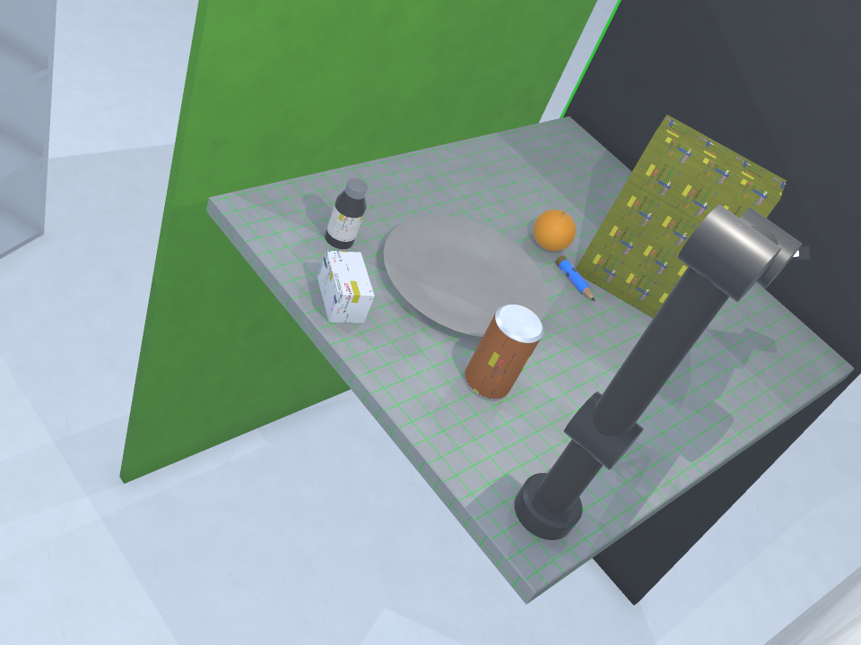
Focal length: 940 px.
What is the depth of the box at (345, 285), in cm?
126.2
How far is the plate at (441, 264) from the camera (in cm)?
138.6
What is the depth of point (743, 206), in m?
1.323
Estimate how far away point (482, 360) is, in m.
1.213
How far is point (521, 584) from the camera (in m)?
1.075
